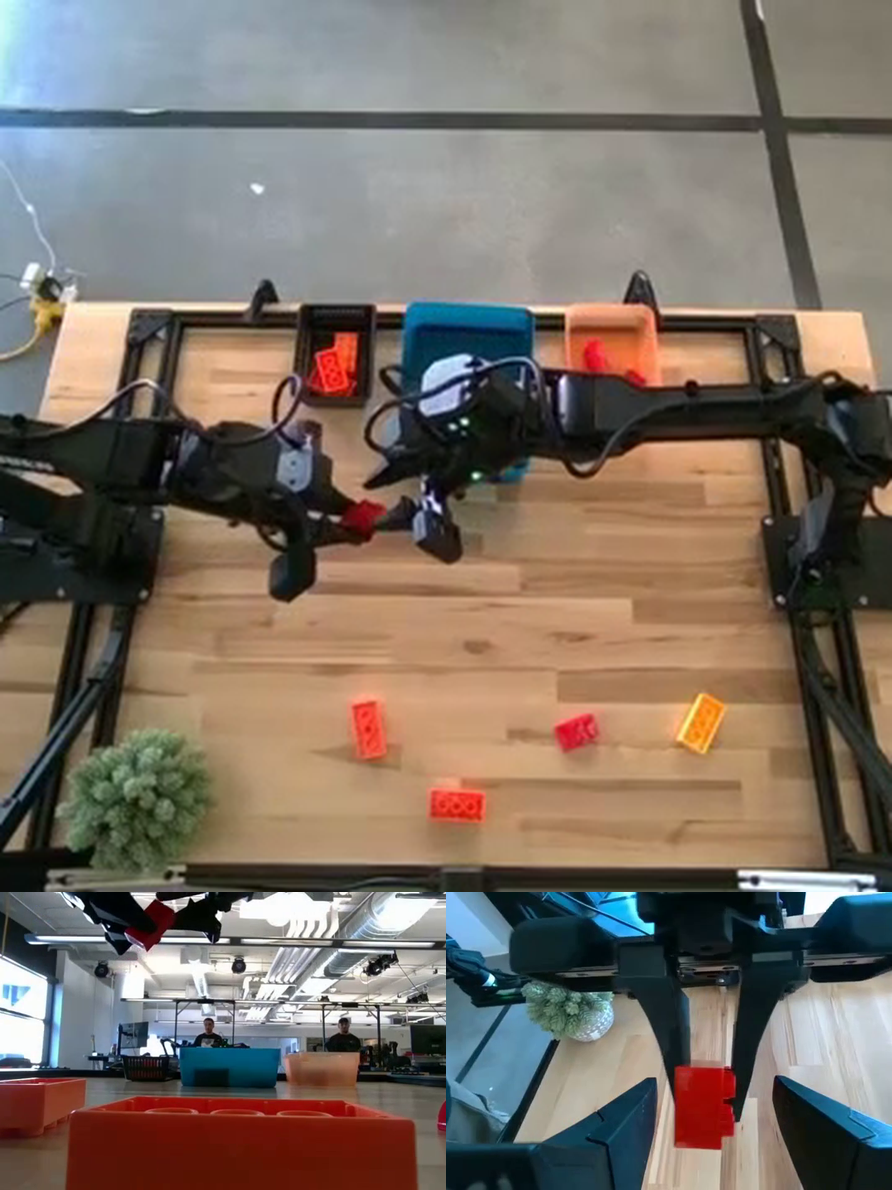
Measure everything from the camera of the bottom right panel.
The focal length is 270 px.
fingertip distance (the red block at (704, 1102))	10 mm
